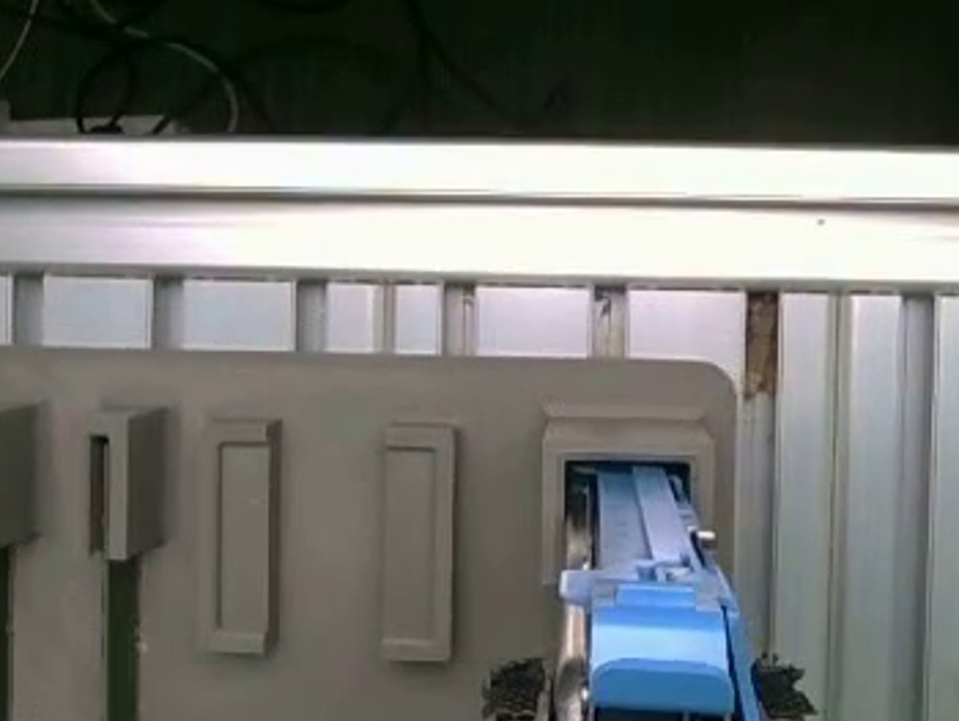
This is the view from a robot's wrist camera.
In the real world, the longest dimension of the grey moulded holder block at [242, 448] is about 5.9 centimetres.
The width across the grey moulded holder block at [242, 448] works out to 2.0 centimetres.
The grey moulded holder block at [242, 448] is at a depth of 27.6 centimetres.
